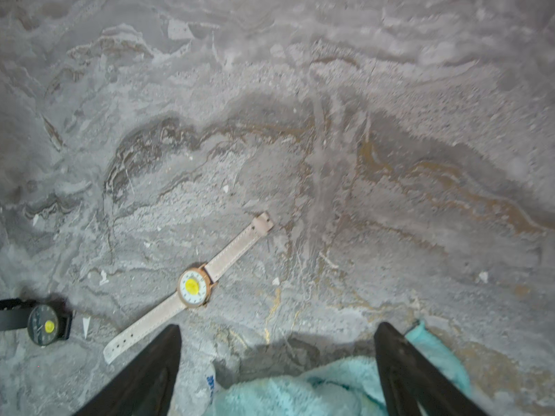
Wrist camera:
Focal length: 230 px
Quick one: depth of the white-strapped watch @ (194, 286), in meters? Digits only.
0.204
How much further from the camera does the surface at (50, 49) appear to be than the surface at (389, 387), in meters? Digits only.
0.209
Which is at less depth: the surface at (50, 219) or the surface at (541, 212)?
surface at (541, 212)
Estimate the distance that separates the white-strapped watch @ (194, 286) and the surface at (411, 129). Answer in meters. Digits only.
0.212
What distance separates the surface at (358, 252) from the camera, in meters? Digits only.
0.177
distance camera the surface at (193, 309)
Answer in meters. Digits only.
0.211
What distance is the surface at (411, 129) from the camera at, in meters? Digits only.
0.173
